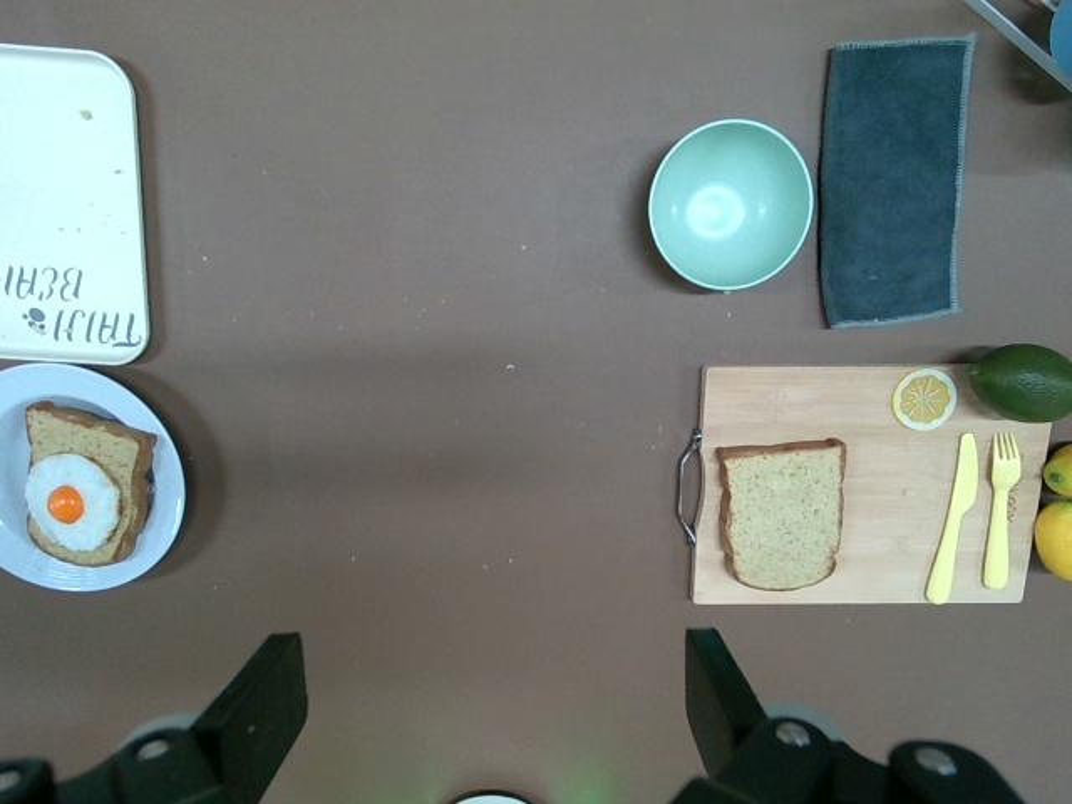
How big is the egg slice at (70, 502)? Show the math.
Physical size ≈ 8.2 cm
Opposite edges: (27, 502), (119, 502)
Apparent size = 119 - 27 = 92 px
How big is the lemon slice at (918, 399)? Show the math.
Physical size ≈ 5.8 cm
Opposite edges: (893, 399), (957, 399)
Apparent size = 957 - 893 = 64 px
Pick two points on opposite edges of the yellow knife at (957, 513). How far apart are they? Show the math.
Physical size ≈ 16.5 cm
Opposite edges: (936, 604), (974, 440)
Apparent size = sqrt((974 - 936)^2 + (604 - 440)^2) = 168 px
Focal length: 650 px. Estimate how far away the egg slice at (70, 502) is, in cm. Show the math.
Depth = focal length * physical size / apparent size = 650 * 8.2 / 92 = 57.9 cm
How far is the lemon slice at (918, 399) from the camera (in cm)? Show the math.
Depth = focal length * physical size / apparent size = 650 * 5.8 / 64 = 58.9 cm
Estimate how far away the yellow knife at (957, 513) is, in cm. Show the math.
Depth = focal length * physical size / apparent size = 650 * 16.5 / 168 = 63.8 cm
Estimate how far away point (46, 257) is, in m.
0.583
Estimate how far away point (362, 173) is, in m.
0.565
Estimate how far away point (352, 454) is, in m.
0.618
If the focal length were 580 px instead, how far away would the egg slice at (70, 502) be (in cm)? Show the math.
Depth = focal length * physical size / apparent size = 580 * 8.2 / 92 = 51.7 cm
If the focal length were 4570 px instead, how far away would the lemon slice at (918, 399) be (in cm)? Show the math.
Depth = focal length * physical size / apparent size = 4570 * 5.8 / 64 = 414.2 cm
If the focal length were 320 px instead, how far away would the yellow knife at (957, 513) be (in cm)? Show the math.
Depth = focal length * physical size / apparent size = 320 * 16.5 / 168 = 31.4 cm
